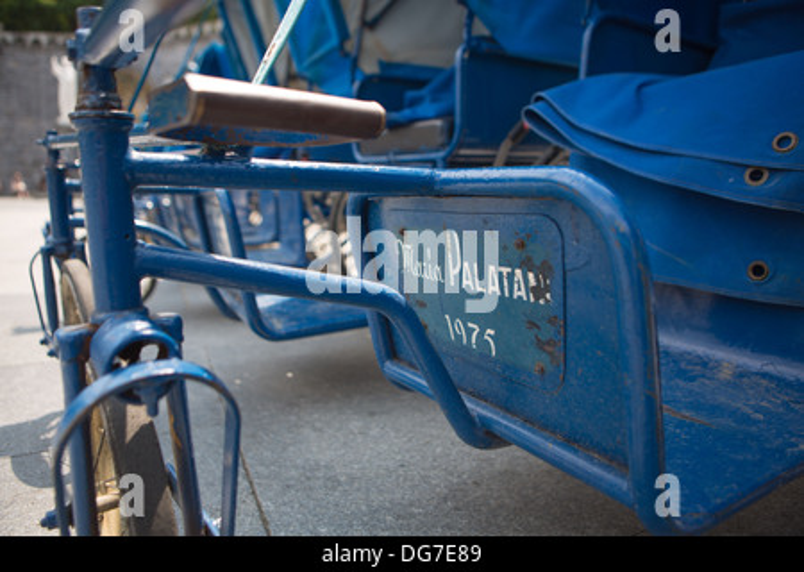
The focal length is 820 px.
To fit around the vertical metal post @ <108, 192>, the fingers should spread 2.1 inches.
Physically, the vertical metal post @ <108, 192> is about 11.1 inches in length.
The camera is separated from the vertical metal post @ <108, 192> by 37.3 inches.
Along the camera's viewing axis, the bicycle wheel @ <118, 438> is 41.1 inches out.
